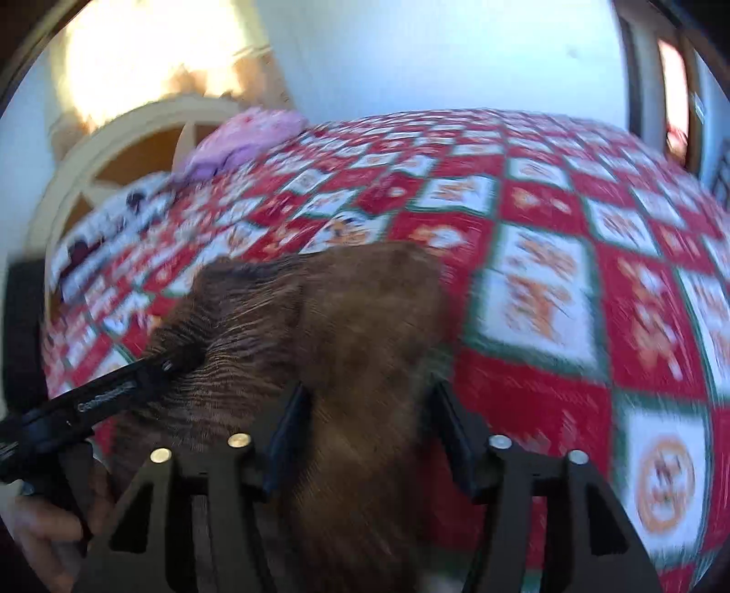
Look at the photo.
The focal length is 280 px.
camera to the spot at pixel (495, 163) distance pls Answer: 12.7 inches
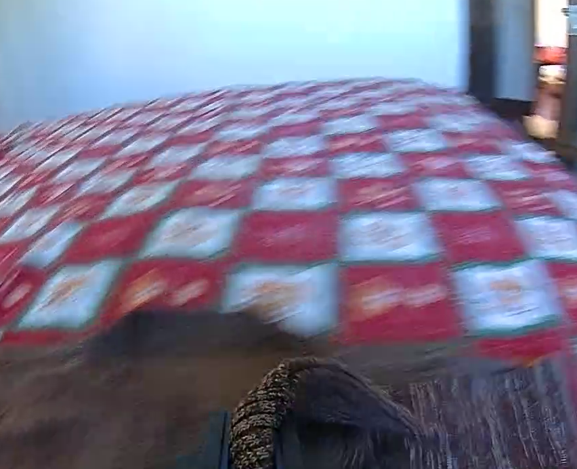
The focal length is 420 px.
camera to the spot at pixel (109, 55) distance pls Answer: 67.6 inches
